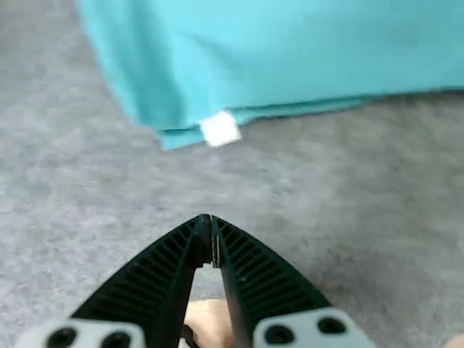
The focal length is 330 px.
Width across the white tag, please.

1.7 centimetres.

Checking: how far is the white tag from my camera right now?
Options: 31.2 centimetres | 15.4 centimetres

15.4 centimetres

